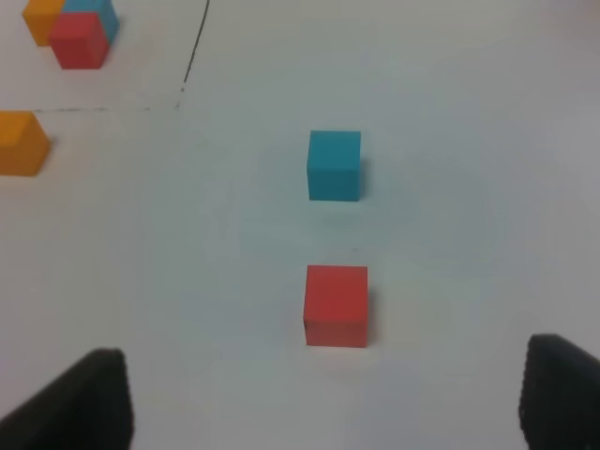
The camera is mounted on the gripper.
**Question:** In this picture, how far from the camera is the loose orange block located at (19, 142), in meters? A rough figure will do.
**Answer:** 0.47m

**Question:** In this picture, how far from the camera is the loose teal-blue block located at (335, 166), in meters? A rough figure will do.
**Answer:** 0.43m

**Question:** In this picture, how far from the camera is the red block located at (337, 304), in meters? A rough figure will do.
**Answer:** 0.36m

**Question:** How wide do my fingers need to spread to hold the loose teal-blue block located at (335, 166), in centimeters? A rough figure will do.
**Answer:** 4cm

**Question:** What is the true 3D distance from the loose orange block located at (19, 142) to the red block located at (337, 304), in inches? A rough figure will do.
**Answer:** 12in

